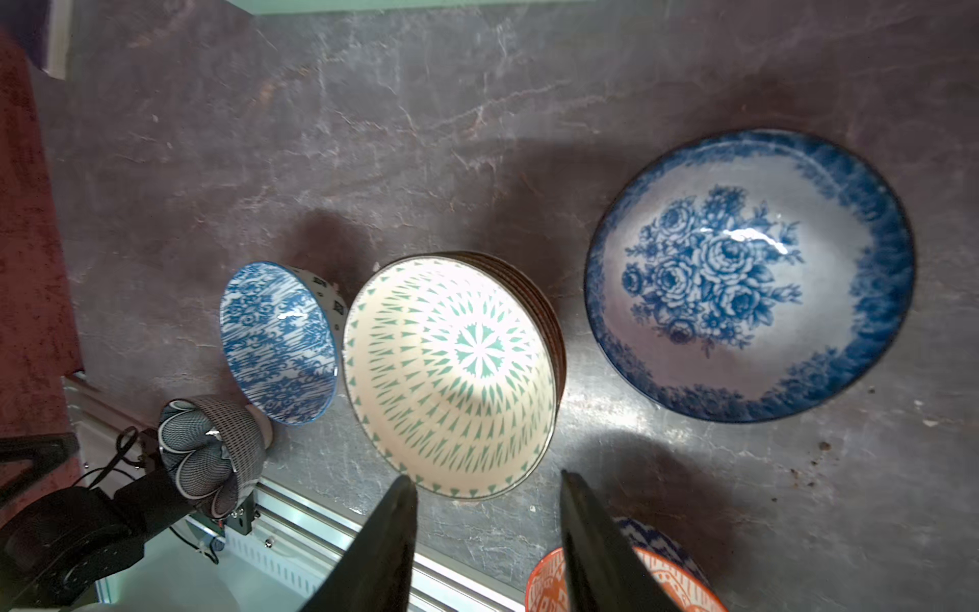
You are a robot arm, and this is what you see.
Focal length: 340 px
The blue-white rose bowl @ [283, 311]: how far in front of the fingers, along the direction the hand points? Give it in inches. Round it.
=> about 8 inches
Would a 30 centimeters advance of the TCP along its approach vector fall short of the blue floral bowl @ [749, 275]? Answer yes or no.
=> no
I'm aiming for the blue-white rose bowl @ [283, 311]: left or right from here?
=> left
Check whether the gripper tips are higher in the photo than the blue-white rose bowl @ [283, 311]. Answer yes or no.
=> no
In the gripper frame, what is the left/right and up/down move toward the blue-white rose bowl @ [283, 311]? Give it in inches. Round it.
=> left 7 inches and down 2 inches
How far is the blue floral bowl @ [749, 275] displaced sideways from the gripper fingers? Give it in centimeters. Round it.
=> right 14 centimeters
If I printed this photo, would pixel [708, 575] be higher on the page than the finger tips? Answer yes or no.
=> no
